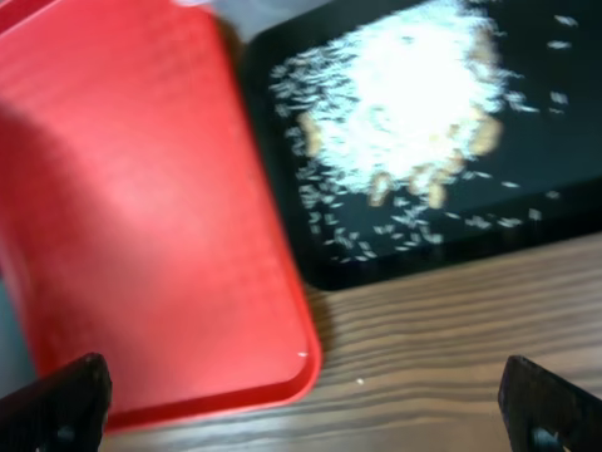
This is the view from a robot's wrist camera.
(1) Please report the distance between the lens and the point at 448,94. Roughly is fine.
Solution: 281 mm
(2) How far is the point at 329,423 from me, looking through this camera? Roughly is fine.
Solution: 347 mm
(3) Give me the range from the camera to the point at 327,19. Roughly is fine.
Solution: 281 mm
